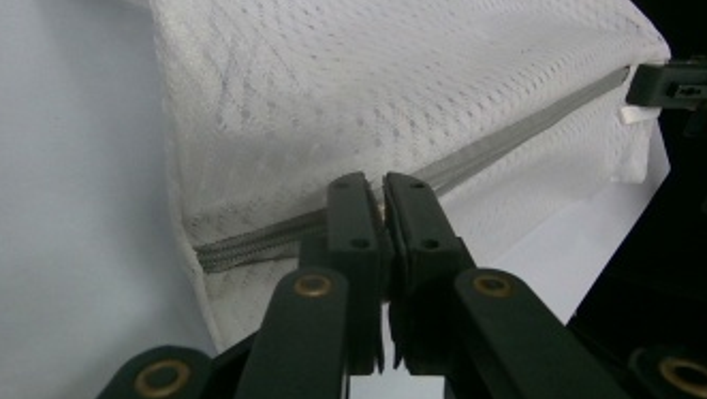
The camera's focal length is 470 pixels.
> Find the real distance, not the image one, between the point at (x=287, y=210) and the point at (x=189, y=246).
1.2in
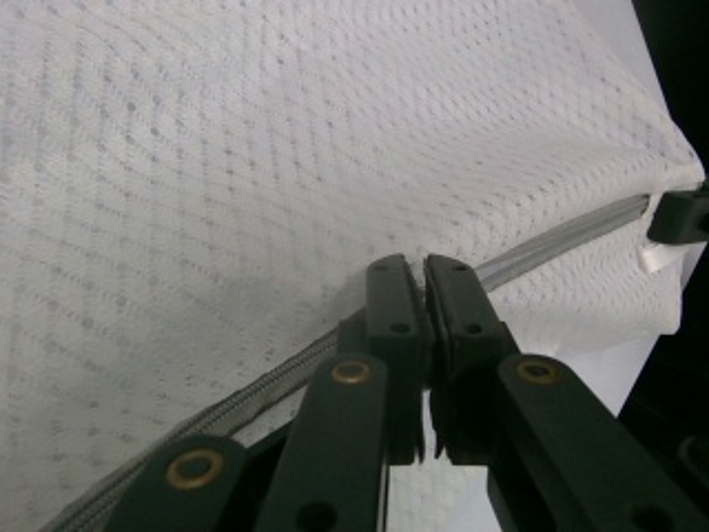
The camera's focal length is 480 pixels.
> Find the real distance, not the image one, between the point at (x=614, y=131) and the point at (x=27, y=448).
9.4in
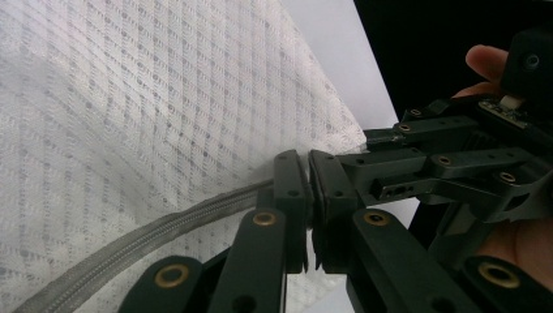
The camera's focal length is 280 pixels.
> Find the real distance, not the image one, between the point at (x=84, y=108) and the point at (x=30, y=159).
1.3in
